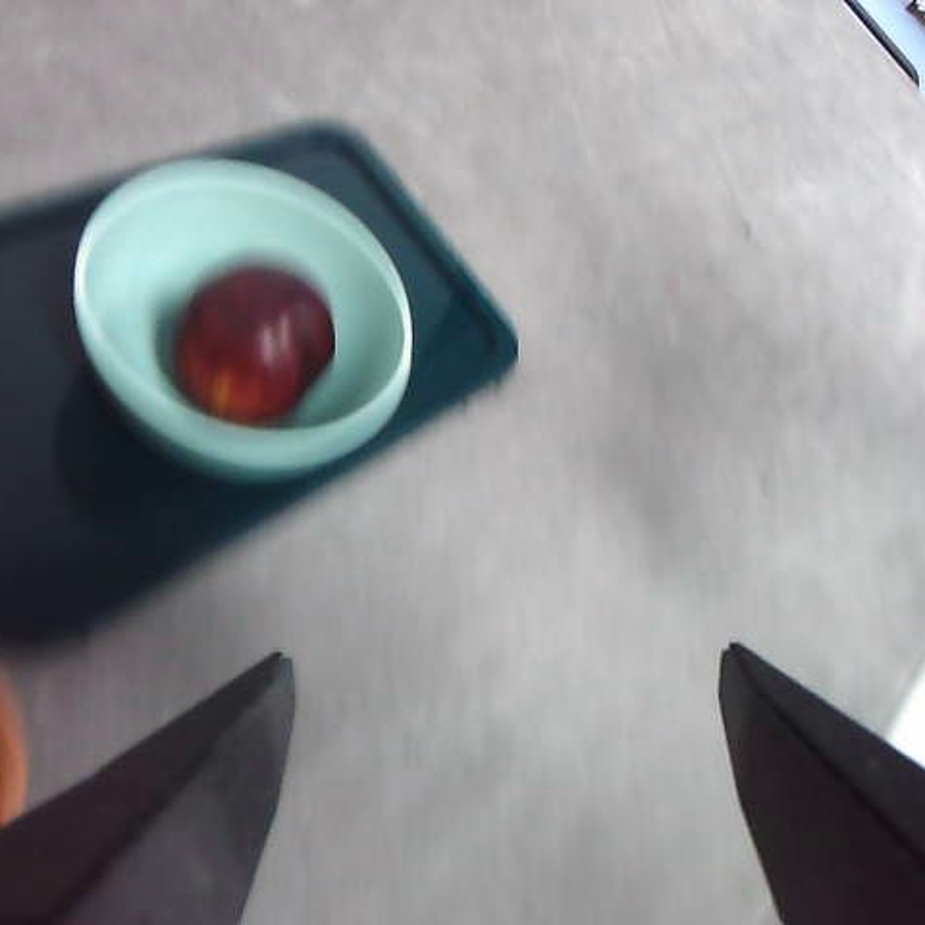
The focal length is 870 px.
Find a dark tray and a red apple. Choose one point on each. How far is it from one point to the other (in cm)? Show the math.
Dark tray: pixel (43, 509), depth ≈ 31.5 cm
Red apple: pixel (257, 342), depth ≈ 32.7 cm
Offset in the image plane ≈ 9.6 cm
Depth offset = 32.7 - 31.5 = 1.2 cm
Distance = √(offset in the image plane² + depth offset²) = √(9.6² + 1.2²) = 9.7 cm
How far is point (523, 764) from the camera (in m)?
0.356
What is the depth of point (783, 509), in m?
0.489
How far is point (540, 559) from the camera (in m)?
0.402
